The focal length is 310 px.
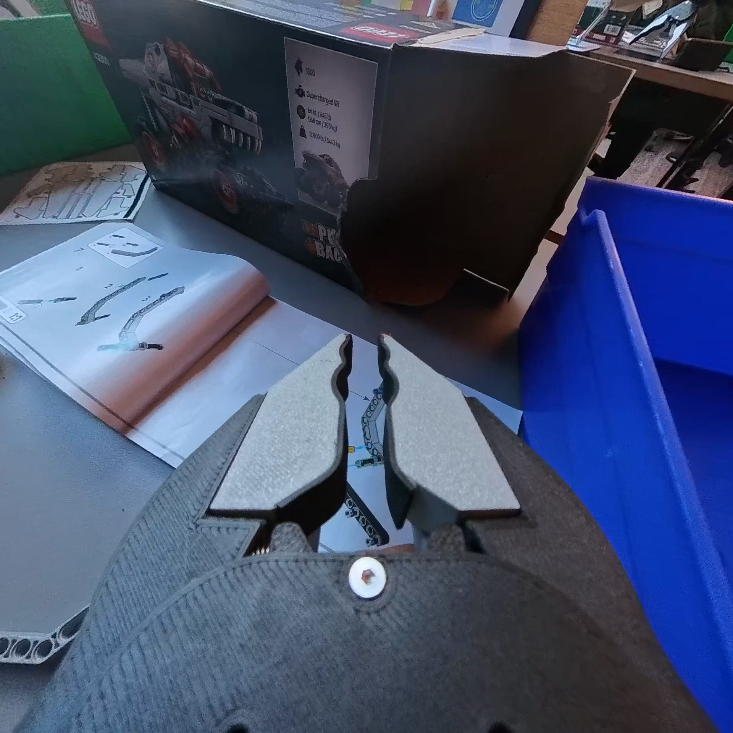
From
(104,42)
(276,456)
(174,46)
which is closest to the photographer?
(276,456)

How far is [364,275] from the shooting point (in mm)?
251

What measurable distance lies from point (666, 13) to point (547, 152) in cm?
162.7

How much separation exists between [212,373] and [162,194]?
0.776 ft

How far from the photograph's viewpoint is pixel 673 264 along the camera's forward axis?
182 mm

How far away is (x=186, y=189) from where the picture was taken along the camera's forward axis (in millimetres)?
281

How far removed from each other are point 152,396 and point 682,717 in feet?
0.704

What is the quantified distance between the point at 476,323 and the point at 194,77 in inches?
9.72

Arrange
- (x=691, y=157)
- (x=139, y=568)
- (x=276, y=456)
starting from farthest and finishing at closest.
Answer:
(x=691, y=157) > (x=276, y=456) > (x=139, y=568)

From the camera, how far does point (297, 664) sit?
0.135 feet

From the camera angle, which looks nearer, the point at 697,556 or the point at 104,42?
the point at 697,556

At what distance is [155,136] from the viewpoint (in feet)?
0.833

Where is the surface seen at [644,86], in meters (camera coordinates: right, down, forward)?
(0.928, -0.935, 1.028)

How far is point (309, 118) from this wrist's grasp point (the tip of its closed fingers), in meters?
0.126

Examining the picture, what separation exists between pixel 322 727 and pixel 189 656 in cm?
2.0

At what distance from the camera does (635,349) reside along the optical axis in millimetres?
97

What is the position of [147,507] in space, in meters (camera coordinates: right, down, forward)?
(-0.046, 0.029, 0.064)

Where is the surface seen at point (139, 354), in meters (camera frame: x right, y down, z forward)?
(-0.127, -0.007, 0.172)

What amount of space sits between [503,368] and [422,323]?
66 millimetres

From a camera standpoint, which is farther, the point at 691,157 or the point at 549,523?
the point at 691,157

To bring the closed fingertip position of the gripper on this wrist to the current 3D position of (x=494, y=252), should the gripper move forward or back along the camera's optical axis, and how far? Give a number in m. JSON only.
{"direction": "forward", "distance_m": 0.090}

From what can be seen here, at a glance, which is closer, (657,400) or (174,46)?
(657,400)

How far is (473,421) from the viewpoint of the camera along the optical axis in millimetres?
86

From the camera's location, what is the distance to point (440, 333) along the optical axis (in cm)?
22.9

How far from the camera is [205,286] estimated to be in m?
0.202

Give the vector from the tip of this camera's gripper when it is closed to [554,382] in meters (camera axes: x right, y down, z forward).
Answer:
(0.096, 0.022, 0.004)

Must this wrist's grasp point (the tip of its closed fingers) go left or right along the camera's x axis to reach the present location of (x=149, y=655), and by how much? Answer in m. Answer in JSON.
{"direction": "left", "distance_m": 0.029}
